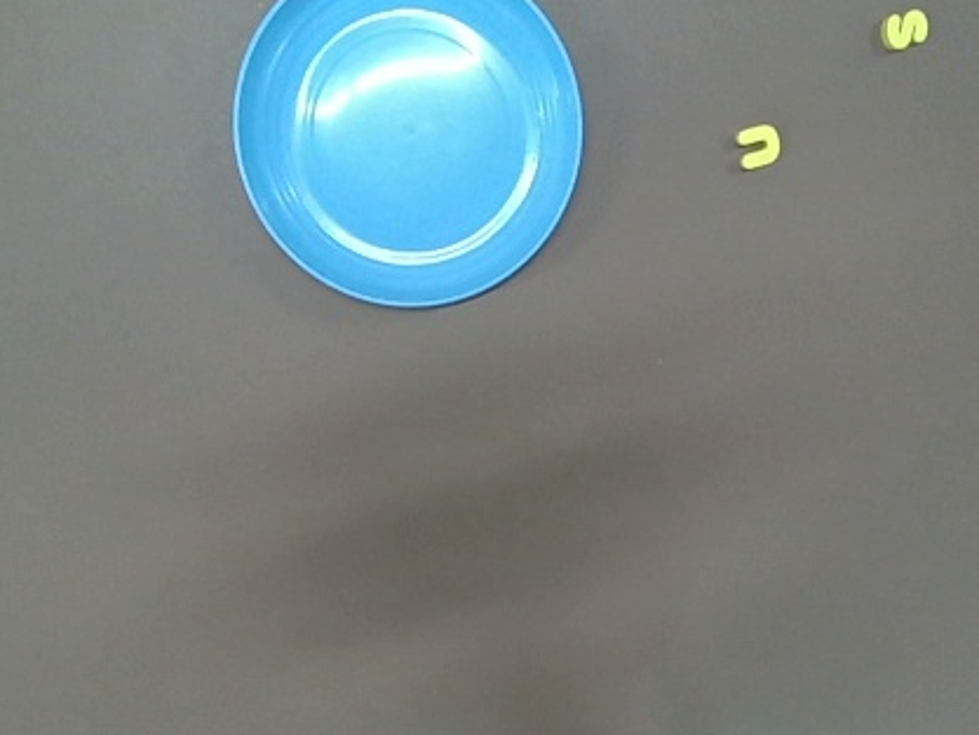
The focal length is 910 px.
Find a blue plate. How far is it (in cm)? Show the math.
Pixel: (409, 116)
Edges: (235, 126), (581, 126)
Span in pixels = 581 - 235 = 346 px
Actual span: about 19.6 cm
Depth = focal length * actual span / span in pixels = 910 * 19.6 / 346 = 51.5 cm
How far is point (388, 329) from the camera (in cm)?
56.8
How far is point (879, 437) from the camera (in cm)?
60.8
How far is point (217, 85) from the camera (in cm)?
52.3
